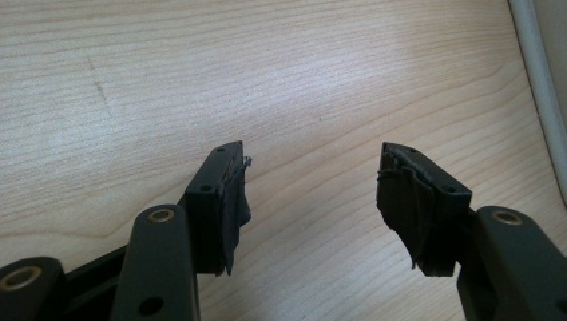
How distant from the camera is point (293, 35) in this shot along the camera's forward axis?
13.0 cm

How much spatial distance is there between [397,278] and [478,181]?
0.071 meters

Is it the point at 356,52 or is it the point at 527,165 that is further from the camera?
the point at 527,165

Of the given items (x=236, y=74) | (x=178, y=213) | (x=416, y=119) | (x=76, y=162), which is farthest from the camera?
(x=416, y=119)

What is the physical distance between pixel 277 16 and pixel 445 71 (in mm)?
96

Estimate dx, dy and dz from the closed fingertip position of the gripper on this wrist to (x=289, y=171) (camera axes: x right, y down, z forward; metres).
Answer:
(-0.007, 0.003, 0.012)

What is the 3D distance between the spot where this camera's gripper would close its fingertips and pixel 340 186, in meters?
0.026

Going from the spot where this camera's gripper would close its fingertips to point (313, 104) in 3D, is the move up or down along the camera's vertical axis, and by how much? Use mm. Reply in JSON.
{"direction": "up", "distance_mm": 27}

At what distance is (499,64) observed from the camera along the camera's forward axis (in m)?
0.169

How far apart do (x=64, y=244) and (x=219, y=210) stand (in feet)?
0.211

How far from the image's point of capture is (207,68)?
0.383 ft

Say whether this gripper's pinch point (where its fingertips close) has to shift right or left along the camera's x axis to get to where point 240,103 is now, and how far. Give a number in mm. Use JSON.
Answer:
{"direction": "left", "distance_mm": 28}

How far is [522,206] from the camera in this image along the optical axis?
6.51 inches

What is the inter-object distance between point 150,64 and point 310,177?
0.256 ft

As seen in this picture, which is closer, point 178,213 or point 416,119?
point 178,213

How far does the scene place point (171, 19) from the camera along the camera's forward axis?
114 millimetres

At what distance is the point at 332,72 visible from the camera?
0.440 feet

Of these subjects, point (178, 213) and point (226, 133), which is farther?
point (226, 133)

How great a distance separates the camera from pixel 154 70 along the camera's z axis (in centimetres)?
11.0

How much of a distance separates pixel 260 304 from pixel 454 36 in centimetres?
16.9

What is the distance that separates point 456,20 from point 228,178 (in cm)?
16.2

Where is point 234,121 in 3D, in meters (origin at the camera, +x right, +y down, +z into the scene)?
(-0.020, -0.016, 0.118)

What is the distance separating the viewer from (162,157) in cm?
10.9

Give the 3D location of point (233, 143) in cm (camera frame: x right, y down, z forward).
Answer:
(-2.0, -0.7, 11.6)

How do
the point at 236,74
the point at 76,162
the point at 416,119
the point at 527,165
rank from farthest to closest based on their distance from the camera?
the point at 527,165, the point at 416,119, the point at 236,74, the point at 76,162

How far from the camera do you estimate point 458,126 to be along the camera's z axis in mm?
155

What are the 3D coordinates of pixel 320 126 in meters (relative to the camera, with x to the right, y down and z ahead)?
(0.016, -0.015, 0.130)
